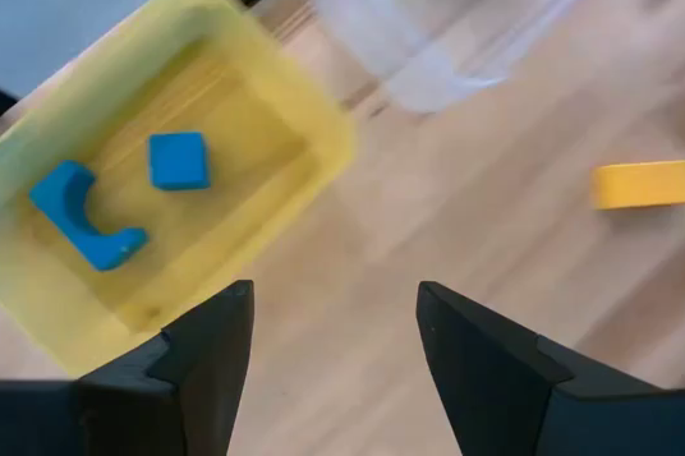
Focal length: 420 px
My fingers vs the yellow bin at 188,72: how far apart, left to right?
Left by 8.6 cm
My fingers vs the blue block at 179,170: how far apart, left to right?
Left by 8.2 cm
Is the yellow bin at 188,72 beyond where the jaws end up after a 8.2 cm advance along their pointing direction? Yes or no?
Yes
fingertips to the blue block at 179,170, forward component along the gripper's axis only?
Roughly 13.4 cm
